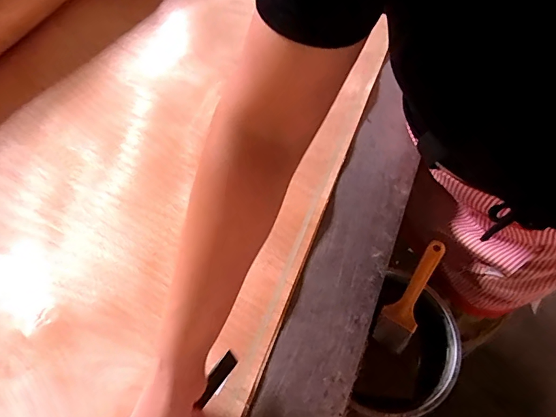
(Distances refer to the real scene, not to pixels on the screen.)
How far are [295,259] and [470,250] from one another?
0.29 metres

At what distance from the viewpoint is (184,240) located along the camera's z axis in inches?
12.16

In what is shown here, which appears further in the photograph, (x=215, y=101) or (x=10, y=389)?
(x=215, y=101)

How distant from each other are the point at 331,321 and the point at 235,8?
22.03 inches

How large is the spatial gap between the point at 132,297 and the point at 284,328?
17.2 centimetres

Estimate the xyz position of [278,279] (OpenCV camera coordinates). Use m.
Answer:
(0.001, 0.083, 0.491)

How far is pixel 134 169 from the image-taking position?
0.55m

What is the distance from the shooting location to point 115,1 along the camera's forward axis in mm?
744

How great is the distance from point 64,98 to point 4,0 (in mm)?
158

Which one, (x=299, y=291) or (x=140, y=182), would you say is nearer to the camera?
(x=299, y=291)

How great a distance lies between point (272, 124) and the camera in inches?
12.08

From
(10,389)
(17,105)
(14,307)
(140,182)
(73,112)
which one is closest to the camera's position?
(10,389)

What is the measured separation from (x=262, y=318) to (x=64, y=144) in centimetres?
35.7

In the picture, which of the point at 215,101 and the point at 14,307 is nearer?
the point at 14,307

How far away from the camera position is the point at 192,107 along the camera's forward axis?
0.61 m

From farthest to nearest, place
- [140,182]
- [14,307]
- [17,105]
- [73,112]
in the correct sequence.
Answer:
[17,105] > [73,112] > [140,182] > [14,307]

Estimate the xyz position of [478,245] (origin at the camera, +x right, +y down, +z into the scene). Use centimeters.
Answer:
(29.0, 5.4, 60.4)

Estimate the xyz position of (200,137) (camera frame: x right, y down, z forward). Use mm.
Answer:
(-108, -99, 582)

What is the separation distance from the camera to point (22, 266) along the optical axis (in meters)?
0.48

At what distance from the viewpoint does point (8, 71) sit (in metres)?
0.64

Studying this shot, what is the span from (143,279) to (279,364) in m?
0.18

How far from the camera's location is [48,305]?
45.6 cm

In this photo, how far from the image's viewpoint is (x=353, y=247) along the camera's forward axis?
20.42 inches
